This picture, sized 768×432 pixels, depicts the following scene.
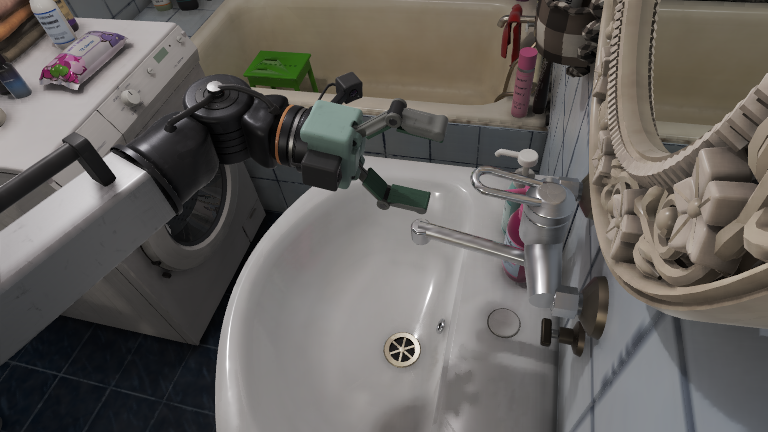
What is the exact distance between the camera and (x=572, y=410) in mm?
522

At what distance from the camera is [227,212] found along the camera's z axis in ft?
5.185

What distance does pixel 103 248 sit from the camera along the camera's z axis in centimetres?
40.7

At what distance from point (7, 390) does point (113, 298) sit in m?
0.555

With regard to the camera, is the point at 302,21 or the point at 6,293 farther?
the point at 302,21

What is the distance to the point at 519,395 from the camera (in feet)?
1.995

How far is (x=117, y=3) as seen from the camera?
1.916 metres

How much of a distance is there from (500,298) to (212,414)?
1.154m

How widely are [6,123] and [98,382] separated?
0.906 metres

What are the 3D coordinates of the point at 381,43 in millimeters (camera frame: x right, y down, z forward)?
(-11, -735, 2037)

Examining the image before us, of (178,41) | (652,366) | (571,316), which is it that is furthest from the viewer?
(178,41)

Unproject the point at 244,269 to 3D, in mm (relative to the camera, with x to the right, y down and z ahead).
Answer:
(-225, 86, 772)

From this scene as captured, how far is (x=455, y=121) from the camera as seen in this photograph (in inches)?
55.03

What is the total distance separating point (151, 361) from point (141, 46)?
1007 millimetres

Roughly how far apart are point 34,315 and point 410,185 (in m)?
0.609

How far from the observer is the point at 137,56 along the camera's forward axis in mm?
1219

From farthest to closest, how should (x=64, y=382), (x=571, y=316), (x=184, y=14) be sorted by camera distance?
(x=184, y=14), (x=64, y=382), (x=571, y=316)

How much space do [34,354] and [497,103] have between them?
1770mm

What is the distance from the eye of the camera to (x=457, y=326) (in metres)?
0.678

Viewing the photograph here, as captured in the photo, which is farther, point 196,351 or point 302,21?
point 302,21

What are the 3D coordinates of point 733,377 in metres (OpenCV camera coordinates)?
(0.153, 0.071, 0.210)

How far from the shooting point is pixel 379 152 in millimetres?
1563

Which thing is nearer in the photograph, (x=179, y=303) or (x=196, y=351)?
(x=179, y=303)
